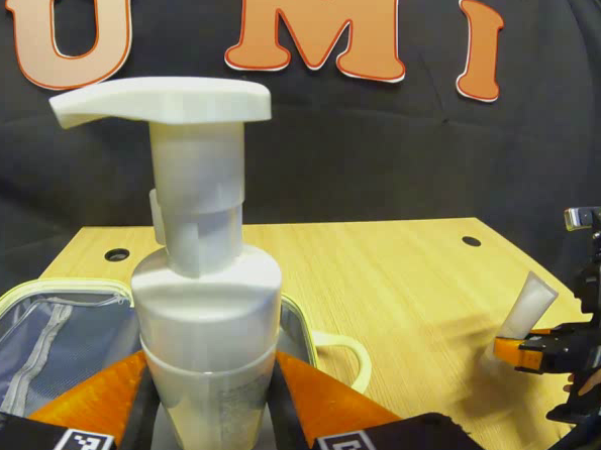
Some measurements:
**Question:** How far into the scene is the spot at column 454, row 304, counting from the camera?
**Answer:** 0.510m

**Question:** How far away does the spot at column 361, row 39 sit from the point where this was shot?
**Answer:** 0.504m

**Question:** The spot at column 220, row 224 is less than 0.05m from camera, true? (yes/no)
**Answer:** no

**Question:** Does the spot at column 361, row 307 lie beyond 0.38m of the camera? (yes/no)
**Answer:** yes

**Question:** Need depth of the spot at column 460, row 296 from the camera.
**Answer:** 0.532m

**Question:** Tell me if the spot at column 57, row 84 is nearer to the camera than 0.3m. (yes/no)
**Answer:** no

